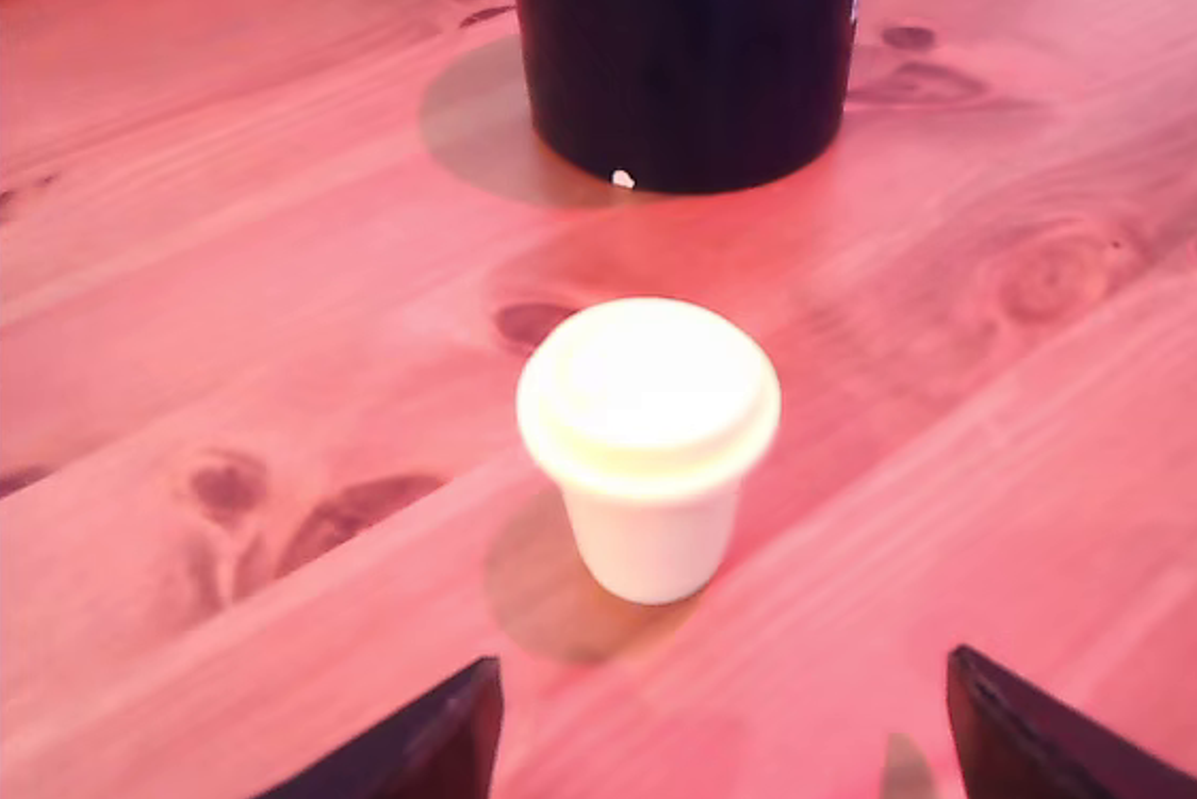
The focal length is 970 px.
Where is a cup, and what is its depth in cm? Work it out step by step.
Pixel: (648, 397)
Edge pixels: (519, 392), (741, 485)
Size in the image = √((741 − 519)² + (485 − 392)²) = 241 px
True size ≈ 3.4 cm
Distance = focal length × true size / size in the image = 970 × 3.4 / 241 = 13.7 cm
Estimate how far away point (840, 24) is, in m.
0.219
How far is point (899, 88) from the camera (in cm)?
26.0
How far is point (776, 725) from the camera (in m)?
0.146
